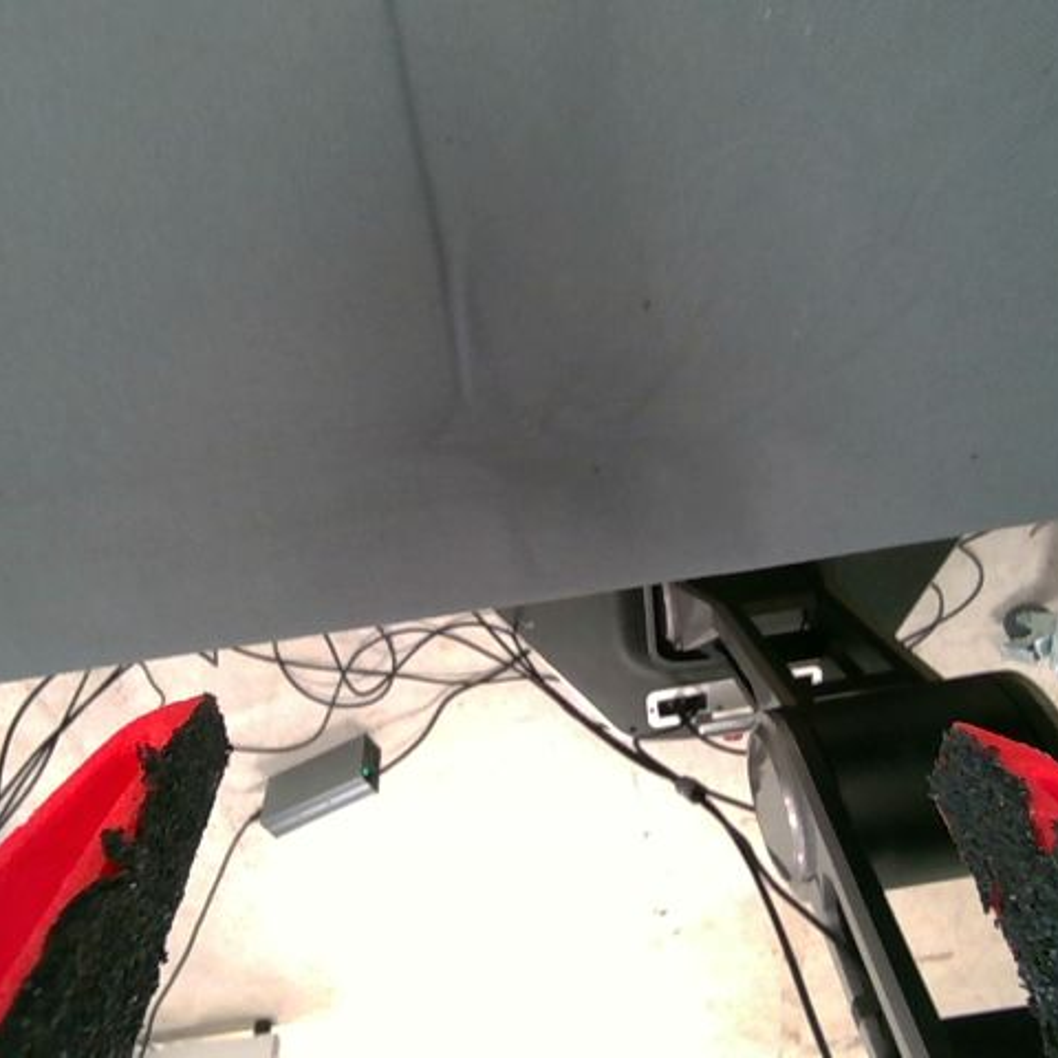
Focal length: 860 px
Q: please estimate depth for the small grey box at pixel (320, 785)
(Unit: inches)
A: I'd say 55.8 in.
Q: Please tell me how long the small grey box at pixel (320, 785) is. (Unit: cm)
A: It's 22.4 cm long.
